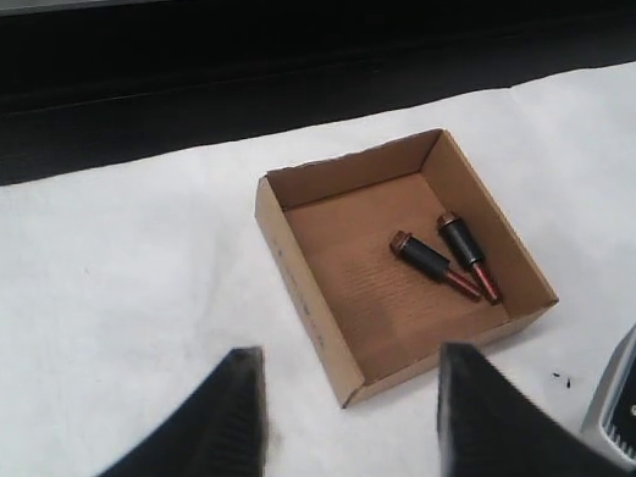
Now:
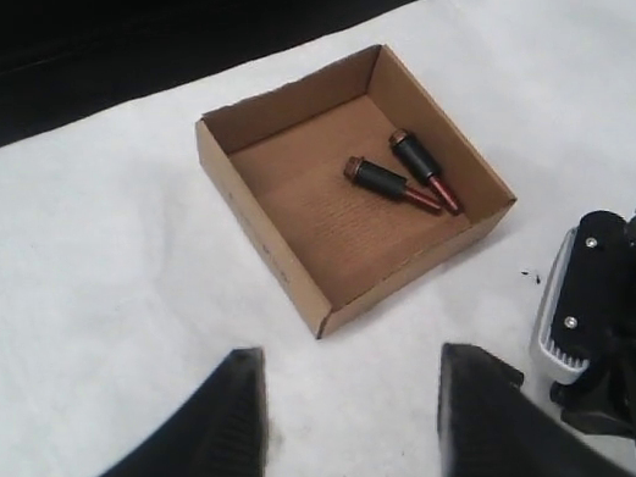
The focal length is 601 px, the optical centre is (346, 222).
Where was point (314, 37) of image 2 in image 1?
[379, 110]
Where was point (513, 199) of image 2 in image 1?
[554, 300]
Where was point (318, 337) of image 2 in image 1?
[343, 406]
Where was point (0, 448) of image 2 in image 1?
[22, 468]
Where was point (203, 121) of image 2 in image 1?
[266, 178]
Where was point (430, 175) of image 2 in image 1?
[473, 261]
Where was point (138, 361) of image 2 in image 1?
[167, 402]
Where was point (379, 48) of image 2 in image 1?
[439, 132]
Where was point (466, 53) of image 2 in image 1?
[522, 147]
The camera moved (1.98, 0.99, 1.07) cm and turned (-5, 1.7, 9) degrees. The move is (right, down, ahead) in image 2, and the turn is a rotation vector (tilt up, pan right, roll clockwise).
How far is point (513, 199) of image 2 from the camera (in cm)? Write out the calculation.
Same point in image 1: (554, 300)
Lens distortion: small
Without the rotation = (554, 300) rotated by (5, -1.7, -9) degrees = (539, 215)
Shift in x = 539 − 513 = 26 px
Pixels from centre = 539 − 346 = 193 px
Depth = (focal length × move right − pixels from centre × move ahead) / shift = (601 × 1.98 − 193 × 1.07) / 26 = (1189.98 − 206.51) / 26 = 983.47 / 26 = 37.8 cm
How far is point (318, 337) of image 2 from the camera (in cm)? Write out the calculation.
Same point in image 1: (343, 406)
Lens distortion: small
Without the rotation = (343, 406) rotated by (5, -1.7, -9) degrees = (350, 350)
Shift in x = 350 − 318 = 32 px
Pixels from centre = 350 − 346 = 4 px
Depth = (focal length × move right − pixels from centre × move ahead) / shift = (601 × 1.98 − 4 × 1.07) / 32 = (1189.98 − 4.28) / 32 = 1185.7 / 32 = 37.1 cm
